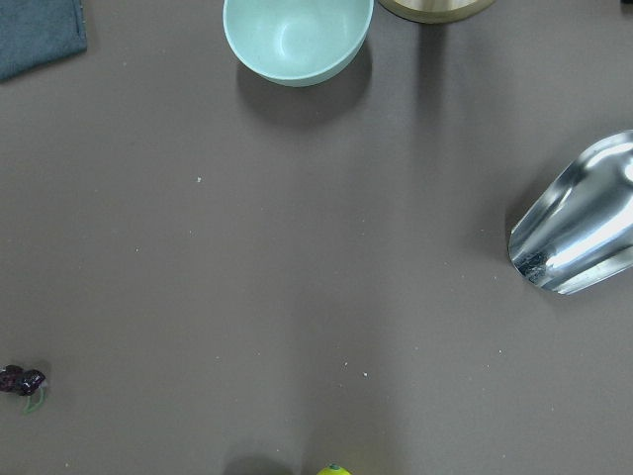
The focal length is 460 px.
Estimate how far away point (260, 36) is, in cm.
44.0
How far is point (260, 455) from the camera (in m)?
0.421
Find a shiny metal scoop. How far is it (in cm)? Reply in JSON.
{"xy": [572, 241], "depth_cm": 37.4}
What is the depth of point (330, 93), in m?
0.446
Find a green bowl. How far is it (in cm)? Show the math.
Pixel: (298, 44)
Edges: (229, 43), (361, 43)
Size in the image = 361 − 229 = 132 px
Real size ≈ 11.8 cm
Distance from the camera = focal length × real size / size in the image = 460 × 11.8 / 132 = 41.1 cm
